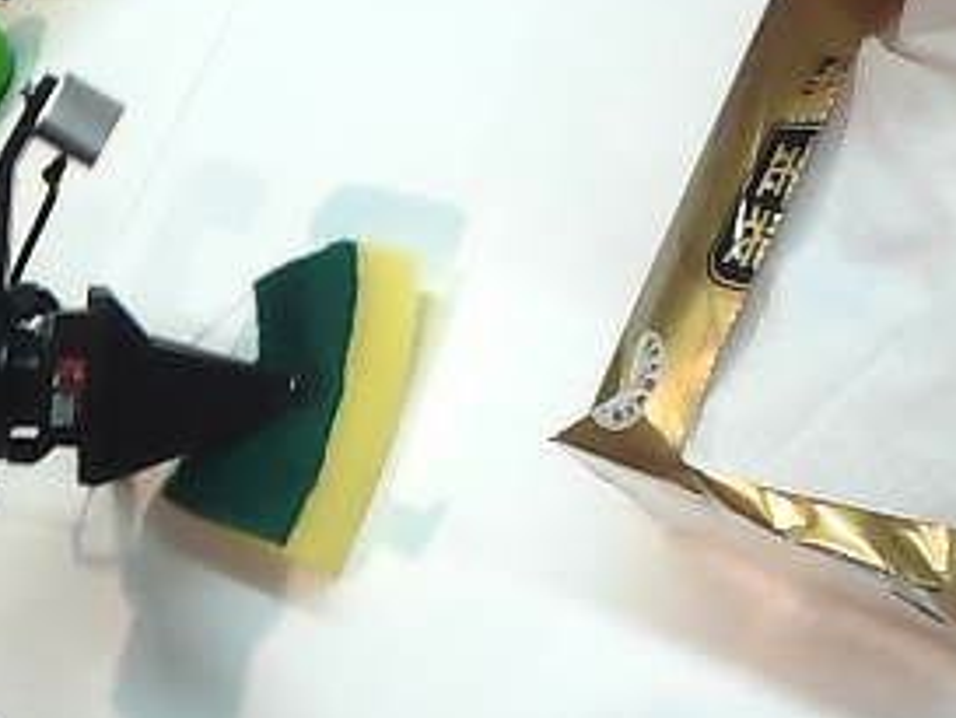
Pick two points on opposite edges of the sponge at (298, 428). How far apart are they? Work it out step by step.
Physical size ≈ 10.8 cm
Edge pixels: (252, 533), (381, 245)
Size in pixels = √((381 - 252)² + (533 - 245)²) = 316 px
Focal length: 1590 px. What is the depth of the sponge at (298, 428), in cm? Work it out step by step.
Depth = focal length × physical size / size in pixels = 1590 × 10.8 / 316 = 54.3 cm
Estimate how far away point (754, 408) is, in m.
0.330
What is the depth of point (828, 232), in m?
0.334
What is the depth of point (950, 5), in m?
0.329
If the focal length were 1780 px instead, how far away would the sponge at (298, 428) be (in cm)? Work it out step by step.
Depth = focal length × physical size / size in pixels = 1780 × 10.8 / 316 = 60.8 cm
